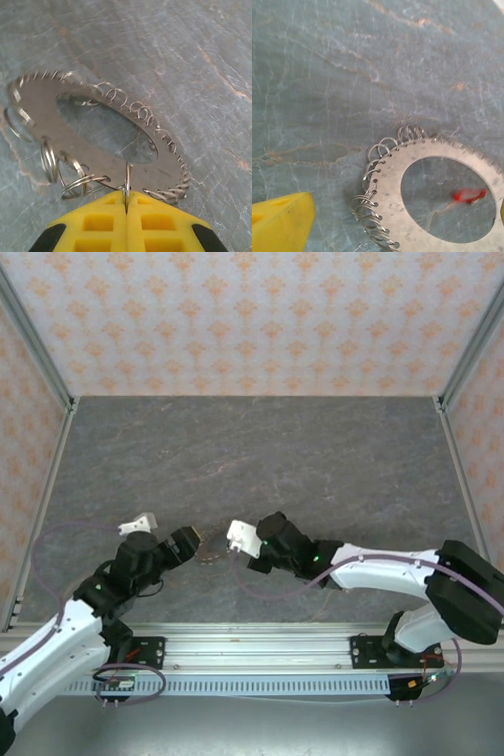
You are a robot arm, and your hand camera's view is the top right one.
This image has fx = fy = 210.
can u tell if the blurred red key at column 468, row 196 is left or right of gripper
The side of the gripper that the blurred red key at column 468, row 196 is on is the right.
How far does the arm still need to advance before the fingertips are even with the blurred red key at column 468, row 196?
The approach depth from the fingertips to the blurred red key at column 468, row 196 is about 14.1 centimetres.
